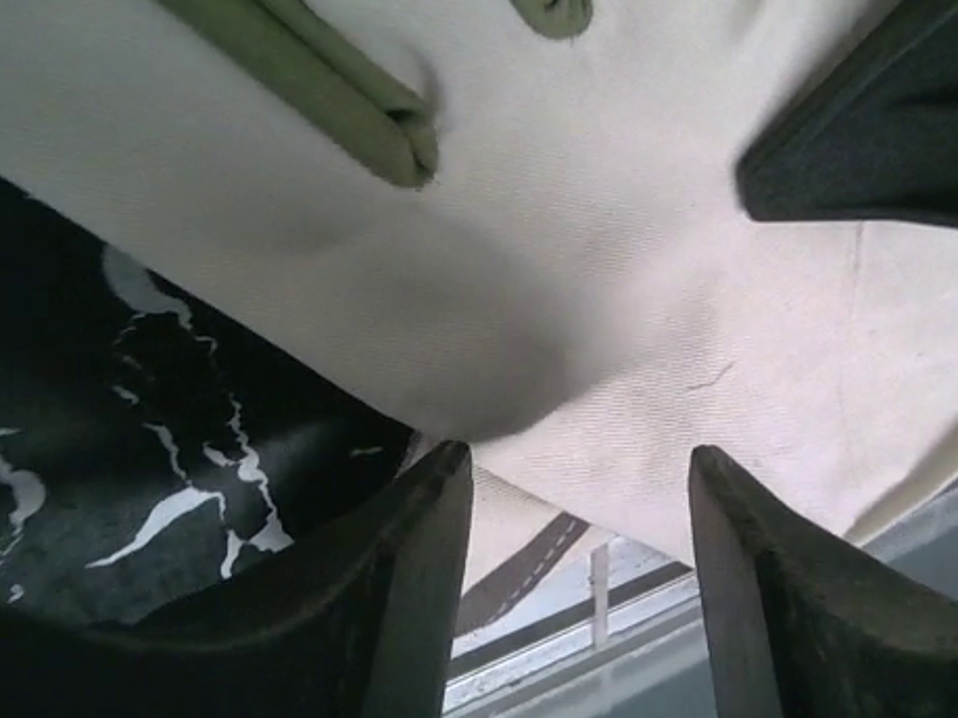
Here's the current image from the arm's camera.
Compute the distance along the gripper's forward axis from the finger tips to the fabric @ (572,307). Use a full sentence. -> For the fingertips to be even with the fabric @ (572,307), the arm must advance 0.029 m.
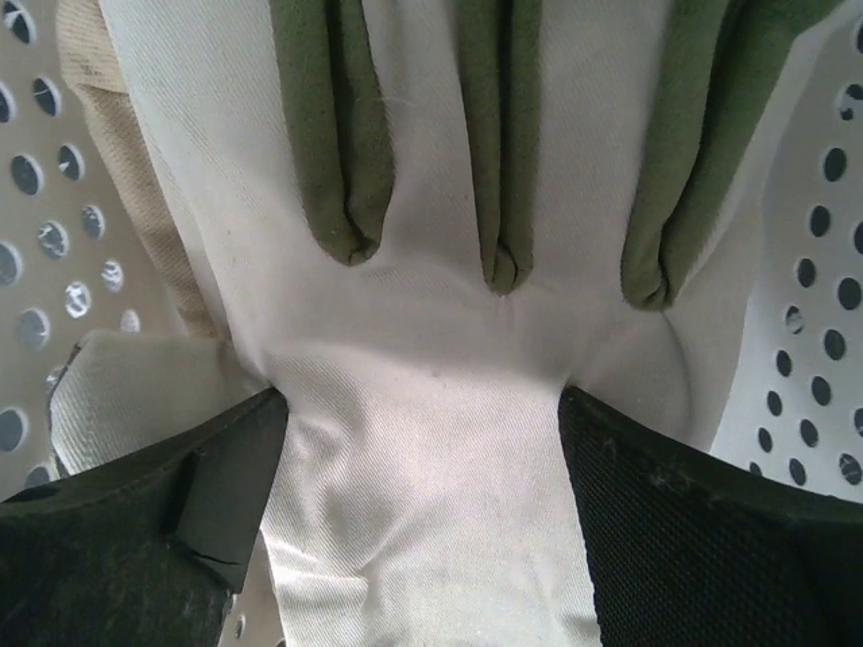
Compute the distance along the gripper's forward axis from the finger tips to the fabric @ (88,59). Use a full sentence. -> For the fingertips to be even with the fabric @ (88,59), the arm must advance 0.037 m.
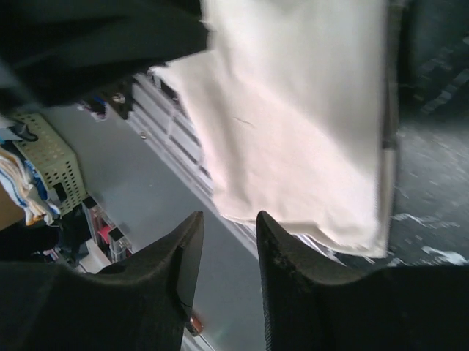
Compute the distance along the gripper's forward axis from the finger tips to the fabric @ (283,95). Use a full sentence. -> For the fingertips to be even with the fabric @ (283,95), the arm must advance 0.068 m.
